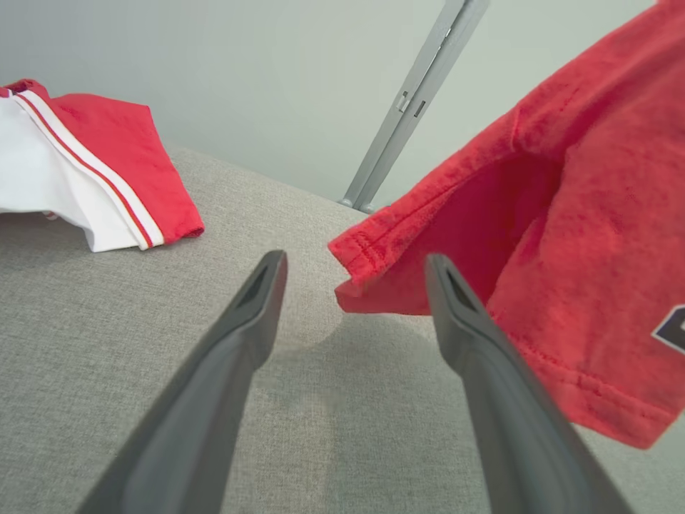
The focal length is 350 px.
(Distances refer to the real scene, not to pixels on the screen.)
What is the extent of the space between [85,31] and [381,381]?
2.047ft

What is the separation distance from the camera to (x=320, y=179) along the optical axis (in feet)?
2.46

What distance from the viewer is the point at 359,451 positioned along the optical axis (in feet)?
0.65

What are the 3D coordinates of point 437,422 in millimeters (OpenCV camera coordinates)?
(67, 116, 236)

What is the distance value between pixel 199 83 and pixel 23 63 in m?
0.25

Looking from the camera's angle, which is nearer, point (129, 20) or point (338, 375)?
point (338, 375)

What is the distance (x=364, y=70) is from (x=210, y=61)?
260 mm

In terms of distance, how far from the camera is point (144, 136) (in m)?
0.28

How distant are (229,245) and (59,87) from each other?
1.618ft

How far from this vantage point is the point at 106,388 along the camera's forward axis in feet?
0.54

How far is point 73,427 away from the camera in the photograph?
0.15 m

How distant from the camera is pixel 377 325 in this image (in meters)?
0.28

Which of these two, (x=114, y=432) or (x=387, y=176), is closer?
(x=114, y=432)

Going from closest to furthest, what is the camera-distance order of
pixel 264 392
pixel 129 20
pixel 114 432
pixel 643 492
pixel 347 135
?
pixel 114 432 < pixel 264 392 < pixel 643 492 < pixel 129 20 < pixel 347 135

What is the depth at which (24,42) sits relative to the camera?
0.48m

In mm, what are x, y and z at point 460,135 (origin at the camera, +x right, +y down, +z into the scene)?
(263, -270, 774)

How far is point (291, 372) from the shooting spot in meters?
0.22

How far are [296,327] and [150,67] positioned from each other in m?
0.53

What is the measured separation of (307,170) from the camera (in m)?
0.73

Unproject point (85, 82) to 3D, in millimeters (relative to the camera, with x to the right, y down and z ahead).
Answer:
(-397, -270, 535)

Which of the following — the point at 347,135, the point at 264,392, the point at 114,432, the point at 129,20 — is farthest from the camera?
the point at 347,135

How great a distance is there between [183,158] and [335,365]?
26.7 cm

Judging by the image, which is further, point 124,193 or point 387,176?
point 387,176
